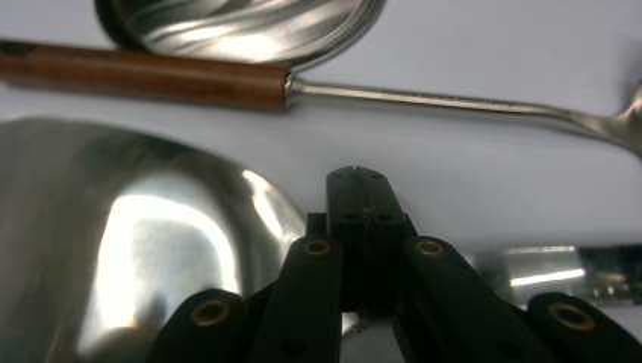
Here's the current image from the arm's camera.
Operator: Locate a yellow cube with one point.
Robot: not in this picture
Operator: what is distance of pixel 252,118 to the camera
A rough figure will do. Spell it out.
Robot: thirteen centimetres
Operator: Measure the straight-line distance from the ladle @ 153,77 to pixel 336,167. A rough figure will do. Spell it out.
Robot: eight centimetres
